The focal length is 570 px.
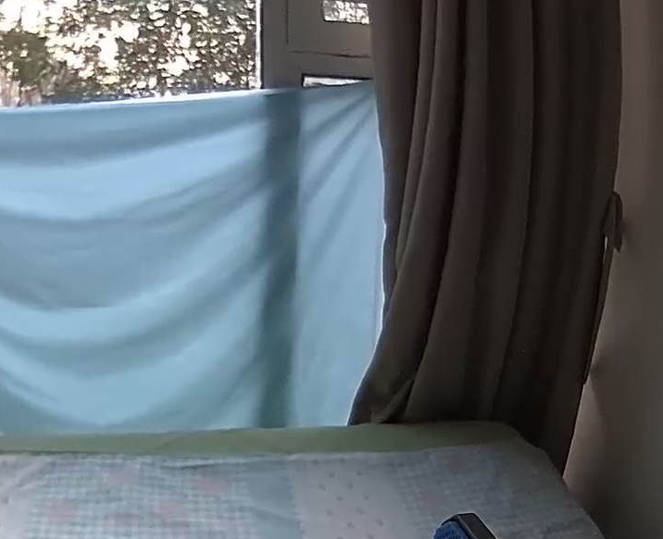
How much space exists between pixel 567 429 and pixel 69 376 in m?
1.11

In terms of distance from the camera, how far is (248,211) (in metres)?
1.15

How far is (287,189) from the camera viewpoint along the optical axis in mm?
1151

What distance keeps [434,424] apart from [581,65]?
0.78 m

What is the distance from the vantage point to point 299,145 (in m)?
1.14

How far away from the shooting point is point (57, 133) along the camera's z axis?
1.01 metres

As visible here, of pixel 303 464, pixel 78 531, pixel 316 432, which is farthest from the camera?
pixel 316 432

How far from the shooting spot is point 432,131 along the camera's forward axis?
3.080 feet

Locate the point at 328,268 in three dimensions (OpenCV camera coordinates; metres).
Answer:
(-0.007, -0.004, 1.218)

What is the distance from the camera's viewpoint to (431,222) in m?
0.99

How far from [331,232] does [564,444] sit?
69.4cm

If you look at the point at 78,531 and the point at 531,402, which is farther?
the point at 531,402

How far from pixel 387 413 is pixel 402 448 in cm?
12.7

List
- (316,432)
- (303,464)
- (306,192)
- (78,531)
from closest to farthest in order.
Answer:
(78,531), (303,464), (316,432), (306,192)

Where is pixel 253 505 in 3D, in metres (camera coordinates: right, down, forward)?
(-0.115, 0.372, 0.844)

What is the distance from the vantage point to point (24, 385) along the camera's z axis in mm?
1118

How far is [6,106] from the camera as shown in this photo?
0.99 metres

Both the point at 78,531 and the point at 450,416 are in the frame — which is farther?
the point at 450,416

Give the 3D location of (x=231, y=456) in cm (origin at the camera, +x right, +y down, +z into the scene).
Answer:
(-16.9, 32.6, 95.1)

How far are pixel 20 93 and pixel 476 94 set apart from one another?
0.86 m

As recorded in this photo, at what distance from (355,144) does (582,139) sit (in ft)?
1.53

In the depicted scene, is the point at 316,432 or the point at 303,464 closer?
the point at 303,464

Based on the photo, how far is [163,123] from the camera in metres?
1.06
